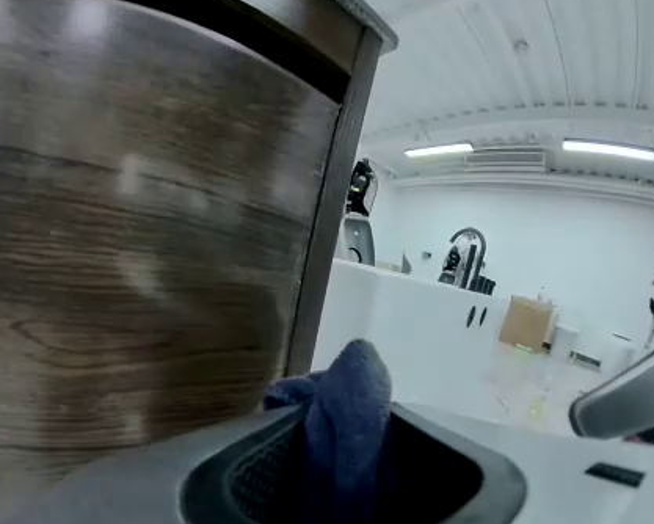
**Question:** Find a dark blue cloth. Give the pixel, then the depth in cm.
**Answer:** (353, 400), 7.4 cm

